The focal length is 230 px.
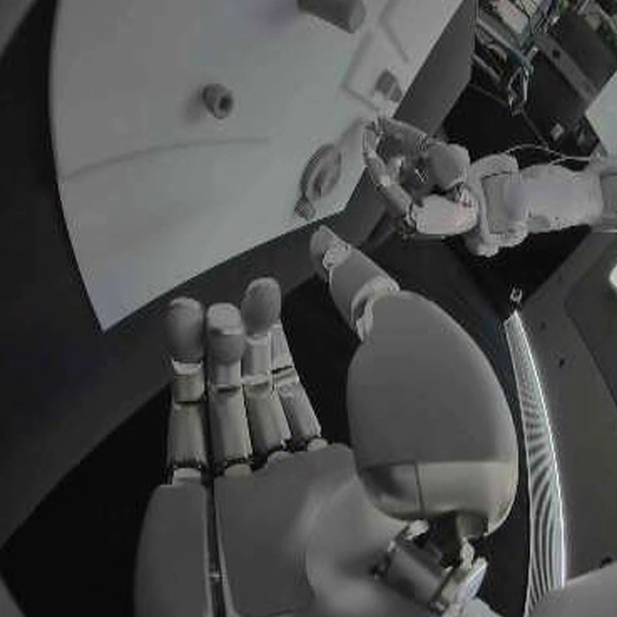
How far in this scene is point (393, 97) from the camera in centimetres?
21.7

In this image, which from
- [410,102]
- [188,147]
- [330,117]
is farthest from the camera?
[410,102]

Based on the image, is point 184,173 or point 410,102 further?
point 410,102

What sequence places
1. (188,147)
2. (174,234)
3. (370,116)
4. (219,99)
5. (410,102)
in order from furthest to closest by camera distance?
(410,102) → (370,116) → (174,234) → (188,147) → (219,99)

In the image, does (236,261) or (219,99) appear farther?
(236,261)

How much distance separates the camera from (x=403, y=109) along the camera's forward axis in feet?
1.03

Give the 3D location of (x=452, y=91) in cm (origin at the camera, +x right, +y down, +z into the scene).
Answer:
(35.7, -45.6, 40.4)

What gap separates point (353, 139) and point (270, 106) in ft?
0.53

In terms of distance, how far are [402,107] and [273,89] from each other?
300 mm

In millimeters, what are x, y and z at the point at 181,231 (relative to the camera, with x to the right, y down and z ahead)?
(-95, -46, 150)

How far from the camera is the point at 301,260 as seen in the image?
422 millimetres

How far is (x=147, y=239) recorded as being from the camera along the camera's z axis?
12.9 centimetres

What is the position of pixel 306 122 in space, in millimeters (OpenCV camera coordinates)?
(-4, -132, 176)

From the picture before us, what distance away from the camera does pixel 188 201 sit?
137 millimetres

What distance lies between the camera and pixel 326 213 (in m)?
0.35

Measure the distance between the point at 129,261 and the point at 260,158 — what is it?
115mm

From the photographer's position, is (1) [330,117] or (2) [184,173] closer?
(2) [184,173]

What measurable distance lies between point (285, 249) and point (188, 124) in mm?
249

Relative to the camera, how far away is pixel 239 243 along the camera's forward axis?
22.3cm

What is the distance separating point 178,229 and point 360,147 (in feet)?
0.85

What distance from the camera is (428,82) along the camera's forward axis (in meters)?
0.30

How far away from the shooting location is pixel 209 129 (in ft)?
0.36

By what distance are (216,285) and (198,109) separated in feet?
0.60
